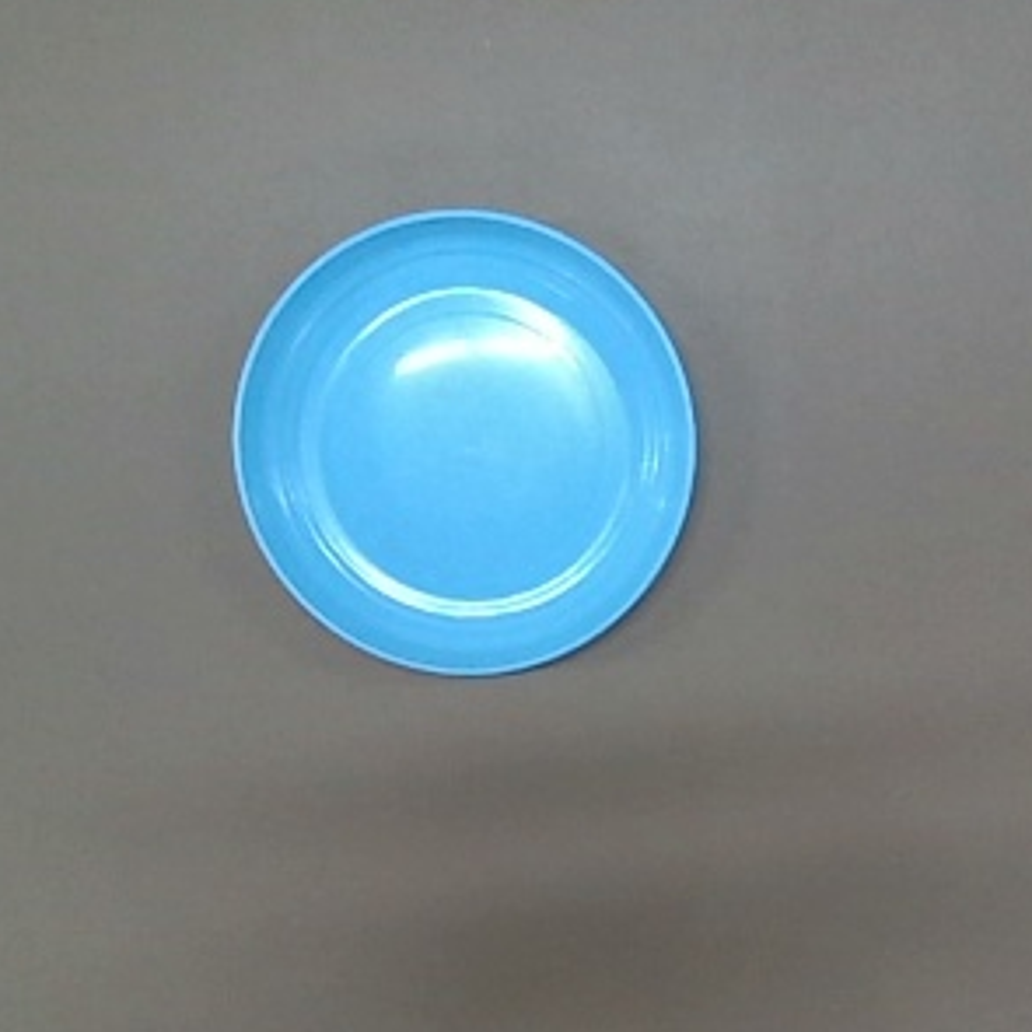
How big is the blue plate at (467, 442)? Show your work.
Actual size ≈ 20.1 cm
Opposite edges: (299, 278), (633, 612)
Size in pixels = sqrt((633 - 299)^2 + (612 - 278)^2) = 472 px
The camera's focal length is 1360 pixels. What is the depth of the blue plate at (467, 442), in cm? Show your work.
Distance = focal length * actual size / size in pixels = 1360 * 20.1 / 472 = 57.9 cm
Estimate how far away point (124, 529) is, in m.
0.613
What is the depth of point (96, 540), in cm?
61.3
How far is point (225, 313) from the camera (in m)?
0.598
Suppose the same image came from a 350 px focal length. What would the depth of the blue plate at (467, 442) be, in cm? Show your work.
Distance = focal length * actual size / size in pixels = 350 * 20.1 / 472 = 14.9 cm
